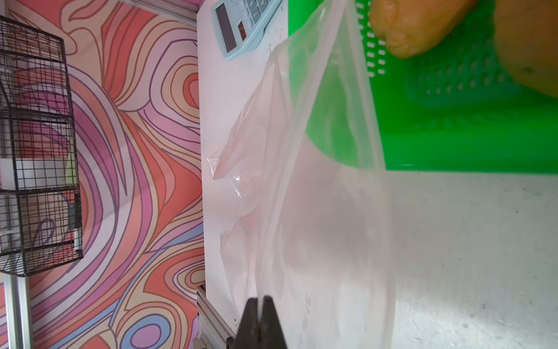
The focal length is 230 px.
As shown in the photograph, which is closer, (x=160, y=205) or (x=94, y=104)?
(x=94, y=104)

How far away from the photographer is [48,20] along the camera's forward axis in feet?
1.43

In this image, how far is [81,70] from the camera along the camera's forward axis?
47.1 centimetres

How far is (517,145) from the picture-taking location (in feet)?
0.29

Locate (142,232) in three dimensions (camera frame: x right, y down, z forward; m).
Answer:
(-0.357, 0.142, 0.551)

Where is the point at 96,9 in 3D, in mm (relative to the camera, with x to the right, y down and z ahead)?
(-421, -354, 488)

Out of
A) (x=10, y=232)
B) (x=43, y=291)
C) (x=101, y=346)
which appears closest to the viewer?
(x=10, y=232)

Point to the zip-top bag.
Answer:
(316, 206)

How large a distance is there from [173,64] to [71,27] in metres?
0.21

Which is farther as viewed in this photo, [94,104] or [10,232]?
[94,104]

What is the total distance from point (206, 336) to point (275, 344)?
0.66m

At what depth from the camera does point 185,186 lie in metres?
0.62

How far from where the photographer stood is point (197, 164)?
2.099ft

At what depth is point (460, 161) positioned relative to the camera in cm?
9.8

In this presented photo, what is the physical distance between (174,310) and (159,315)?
0.04m

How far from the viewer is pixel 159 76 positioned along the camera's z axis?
574mm

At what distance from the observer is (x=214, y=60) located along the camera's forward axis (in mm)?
495
